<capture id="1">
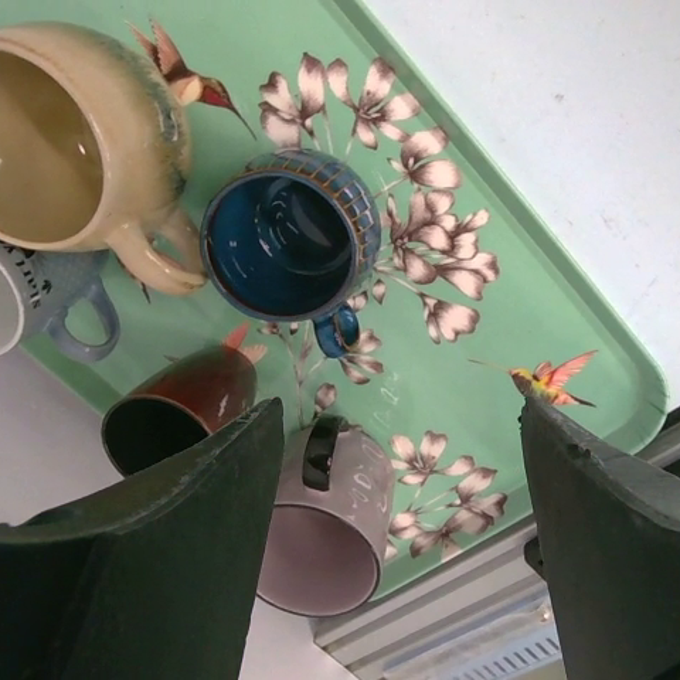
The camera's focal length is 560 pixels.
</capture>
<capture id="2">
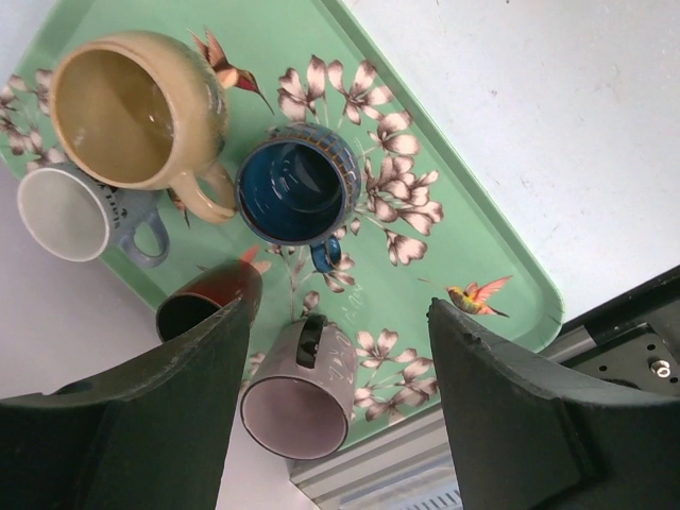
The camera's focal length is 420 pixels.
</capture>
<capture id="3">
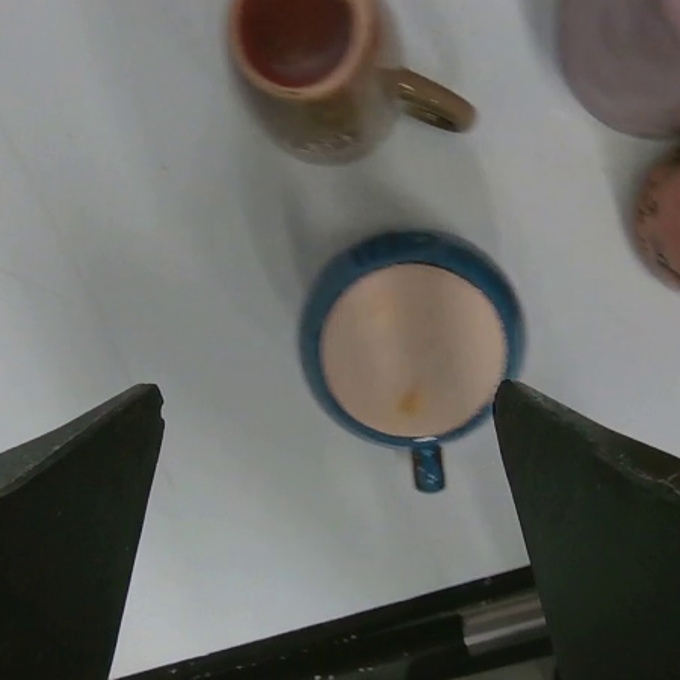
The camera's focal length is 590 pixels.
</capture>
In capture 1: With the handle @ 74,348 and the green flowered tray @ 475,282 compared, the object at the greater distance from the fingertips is the handle.
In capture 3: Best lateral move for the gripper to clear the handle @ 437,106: left.
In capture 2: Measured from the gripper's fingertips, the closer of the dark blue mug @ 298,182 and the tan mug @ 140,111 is the dark blue mug.
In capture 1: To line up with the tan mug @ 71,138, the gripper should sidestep left.
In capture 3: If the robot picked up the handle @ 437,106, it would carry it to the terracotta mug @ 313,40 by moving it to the left in the frame.
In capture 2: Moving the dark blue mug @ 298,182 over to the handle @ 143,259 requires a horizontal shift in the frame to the left.
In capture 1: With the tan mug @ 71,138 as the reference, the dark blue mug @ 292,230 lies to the right in the picture.
